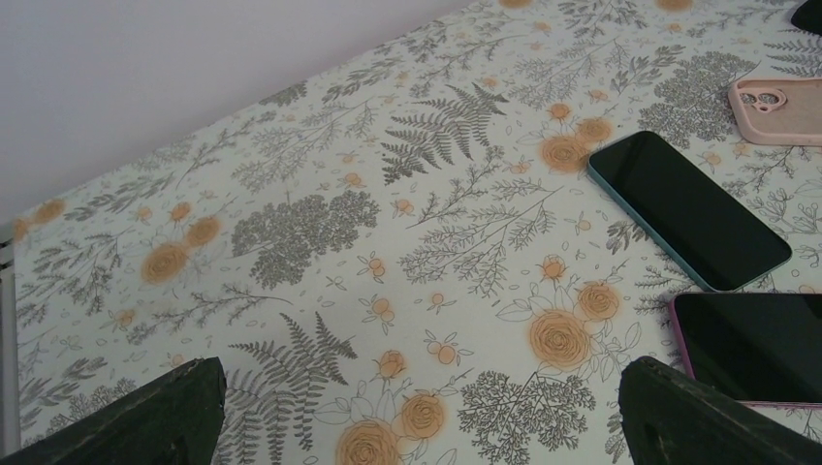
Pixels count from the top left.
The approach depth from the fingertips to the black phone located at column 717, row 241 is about 203 mm.
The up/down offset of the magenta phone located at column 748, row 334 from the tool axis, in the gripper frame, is 100 mm down.
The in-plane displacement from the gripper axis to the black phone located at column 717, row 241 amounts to 218 mm right and 63 mm down.
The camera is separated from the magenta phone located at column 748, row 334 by 265 mm.
